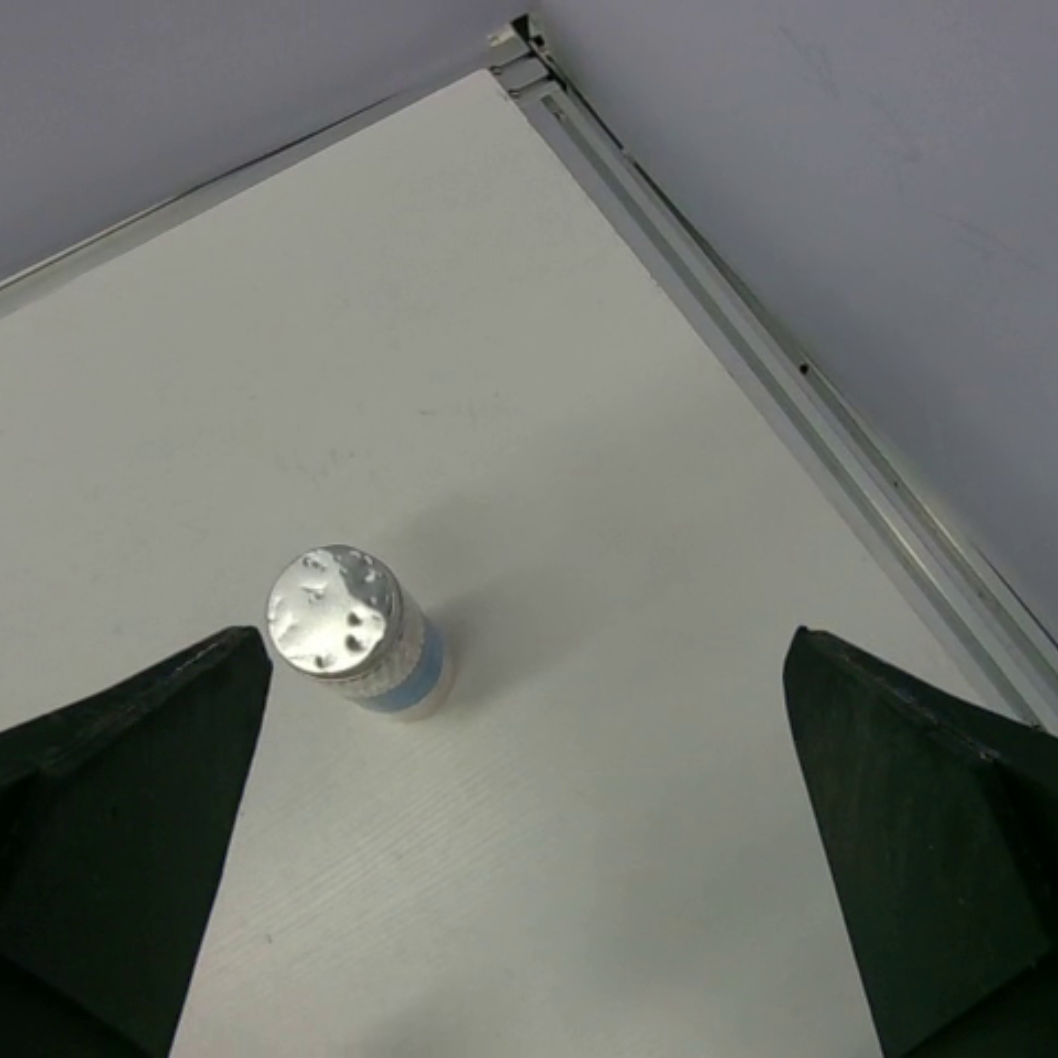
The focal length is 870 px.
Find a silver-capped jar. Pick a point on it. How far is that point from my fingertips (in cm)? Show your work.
Where the fingertips would meet: pixel (519, 647), depth ≈ 14.9 cm
Silver-capped jar: pixel (342, 622), depth ≈ 36.5 cm
Forward = object depth - fingertip depth = 36.5 - 14.9 = 21.6 cm
Right of the fingertips ≈ -7.4 cm
Down from the fingertips ≈ 2.0 cm
Distance = sqrt(forward^2 + right^2 + down^2) = sqrt(21.6^2 + (-7.4)^2 + 2.0^2) = 22.9 cm
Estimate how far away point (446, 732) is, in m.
0.491
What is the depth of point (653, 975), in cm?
43.7
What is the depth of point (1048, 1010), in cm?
7.3
